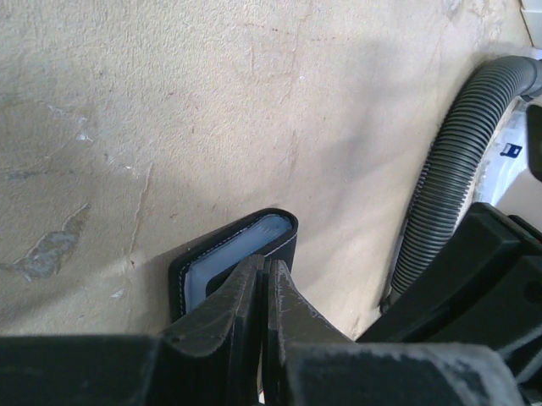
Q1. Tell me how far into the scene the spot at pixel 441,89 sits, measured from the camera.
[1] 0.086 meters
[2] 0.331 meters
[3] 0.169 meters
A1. [2]

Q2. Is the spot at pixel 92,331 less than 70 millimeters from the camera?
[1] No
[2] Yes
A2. [1]

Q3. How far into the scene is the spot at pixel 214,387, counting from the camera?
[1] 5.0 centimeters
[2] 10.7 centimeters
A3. [1]

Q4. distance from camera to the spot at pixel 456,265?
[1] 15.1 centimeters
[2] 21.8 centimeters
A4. [1]

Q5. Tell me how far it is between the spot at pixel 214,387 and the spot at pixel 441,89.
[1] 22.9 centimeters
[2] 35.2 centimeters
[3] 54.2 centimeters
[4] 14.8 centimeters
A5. [2]

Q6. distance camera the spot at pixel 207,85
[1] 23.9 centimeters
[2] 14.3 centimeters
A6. [2]

